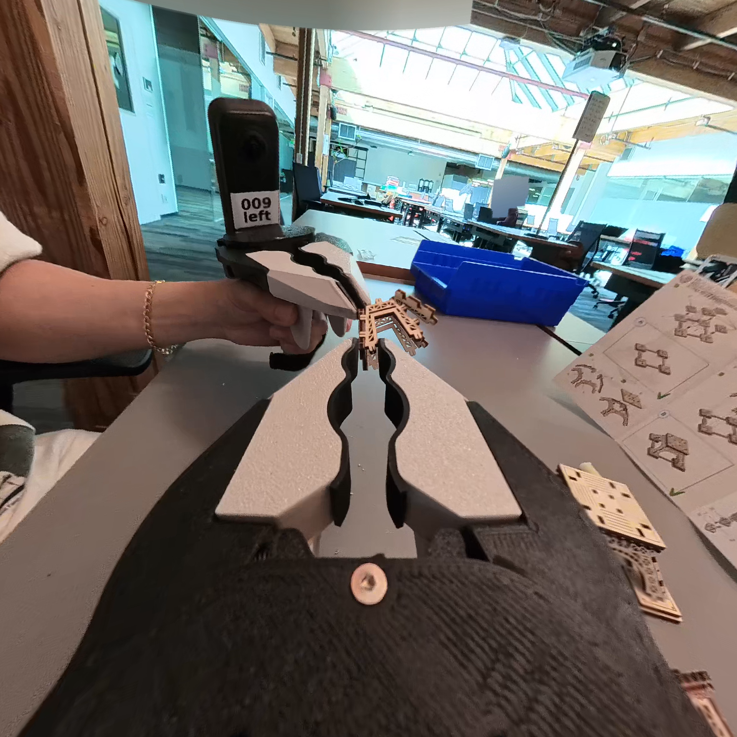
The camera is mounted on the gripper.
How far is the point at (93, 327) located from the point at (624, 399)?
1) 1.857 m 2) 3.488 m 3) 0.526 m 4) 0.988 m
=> 3
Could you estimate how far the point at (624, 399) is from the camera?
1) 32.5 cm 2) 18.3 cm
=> 1
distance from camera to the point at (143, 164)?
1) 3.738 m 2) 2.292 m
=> 1
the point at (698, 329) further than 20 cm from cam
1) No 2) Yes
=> 2
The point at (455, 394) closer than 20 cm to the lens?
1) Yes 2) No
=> 1
